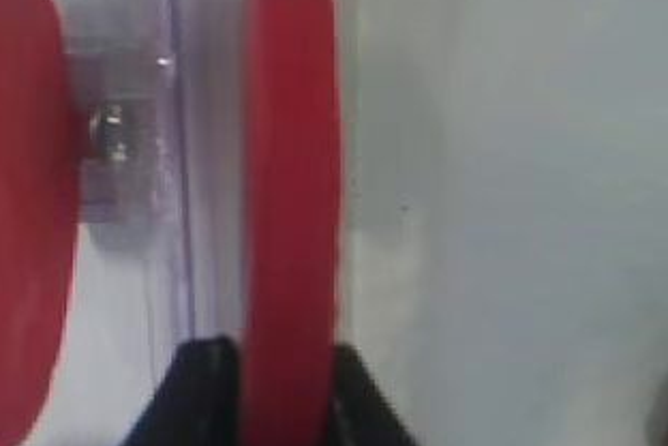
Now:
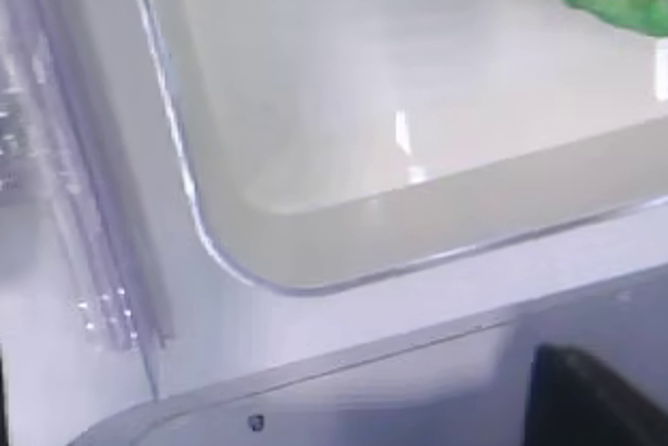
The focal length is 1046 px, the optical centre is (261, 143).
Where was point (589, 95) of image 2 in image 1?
out of view
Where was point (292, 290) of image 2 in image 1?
out of view
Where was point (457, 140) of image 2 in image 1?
out of view
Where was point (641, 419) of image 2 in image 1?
on the gripper
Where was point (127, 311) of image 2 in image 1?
out of view
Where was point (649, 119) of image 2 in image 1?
out of view
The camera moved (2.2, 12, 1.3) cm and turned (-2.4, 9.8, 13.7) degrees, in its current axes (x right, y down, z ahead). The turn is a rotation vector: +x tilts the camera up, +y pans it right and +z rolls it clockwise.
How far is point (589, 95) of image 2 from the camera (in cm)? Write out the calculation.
In image 1: out of view, so can't triangulate
Depth by eye ≈ 27.2 cm
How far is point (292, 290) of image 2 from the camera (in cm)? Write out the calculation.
In image 1: out of view, so can't triangulate
Depth by eye ≈ 25.4 cm
